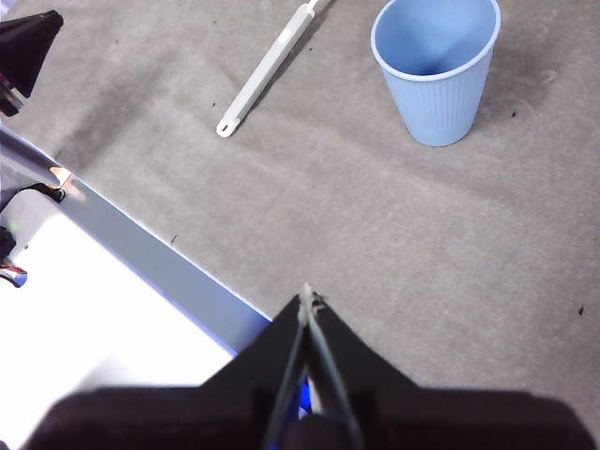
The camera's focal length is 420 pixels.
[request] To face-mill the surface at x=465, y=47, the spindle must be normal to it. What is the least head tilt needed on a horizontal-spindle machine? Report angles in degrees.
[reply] 9°.
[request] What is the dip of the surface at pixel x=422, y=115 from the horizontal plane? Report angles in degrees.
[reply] 82°.
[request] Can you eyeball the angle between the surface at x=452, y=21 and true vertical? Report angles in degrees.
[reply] 10°.
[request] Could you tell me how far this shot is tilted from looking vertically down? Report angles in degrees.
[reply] 28°.
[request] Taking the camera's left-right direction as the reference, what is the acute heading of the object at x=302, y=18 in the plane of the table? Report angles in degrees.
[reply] 52°.
